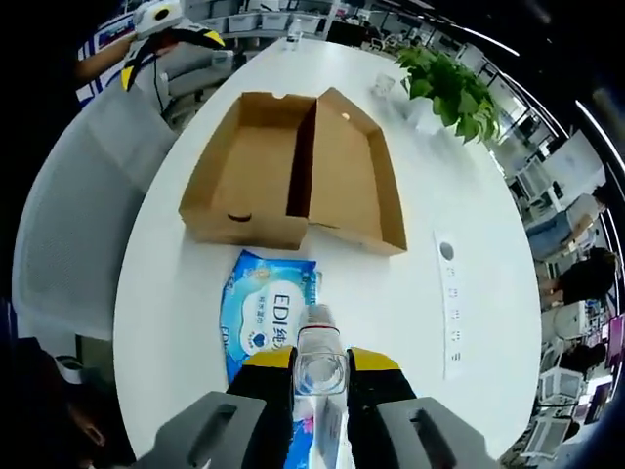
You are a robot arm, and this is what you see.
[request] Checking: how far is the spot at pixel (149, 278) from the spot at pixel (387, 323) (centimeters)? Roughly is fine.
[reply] about 37 cm
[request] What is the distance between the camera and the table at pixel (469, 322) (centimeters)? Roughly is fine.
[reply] about 32 cm
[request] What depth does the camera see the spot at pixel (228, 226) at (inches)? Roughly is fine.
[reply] about 9 in
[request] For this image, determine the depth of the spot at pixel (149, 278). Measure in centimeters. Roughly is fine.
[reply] about 23 cm
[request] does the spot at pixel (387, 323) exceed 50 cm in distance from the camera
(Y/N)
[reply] N
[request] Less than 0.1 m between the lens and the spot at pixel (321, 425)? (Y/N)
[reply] N
